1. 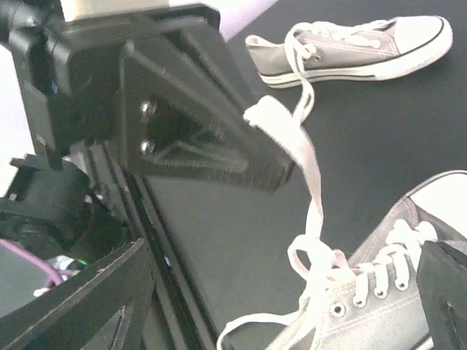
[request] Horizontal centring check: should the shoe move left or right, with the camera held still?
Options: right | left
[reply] left
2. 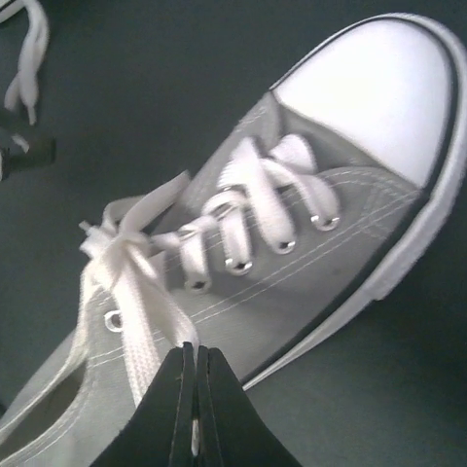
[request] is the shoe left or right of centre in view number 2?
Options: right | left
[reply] right
